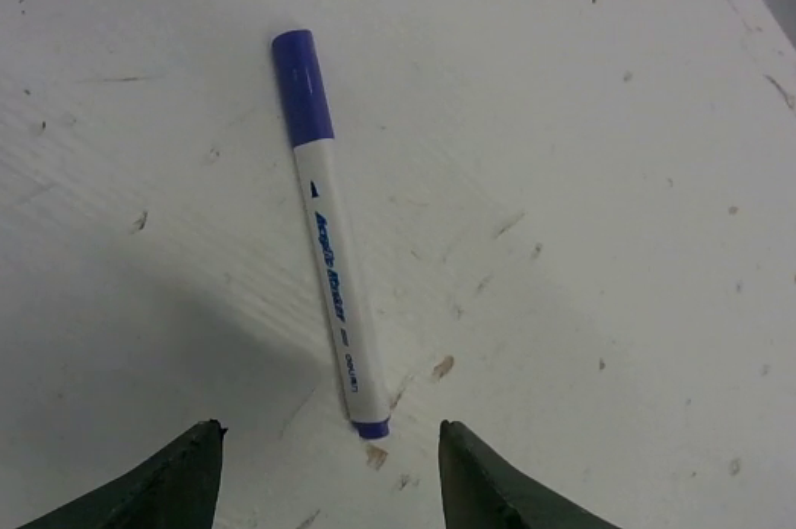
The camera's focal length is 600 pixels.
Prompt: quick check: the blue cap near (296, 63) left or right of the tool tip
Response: left

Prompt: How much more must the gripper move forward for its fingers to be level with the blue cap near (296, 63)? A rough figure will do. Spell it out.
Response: nine centimetres

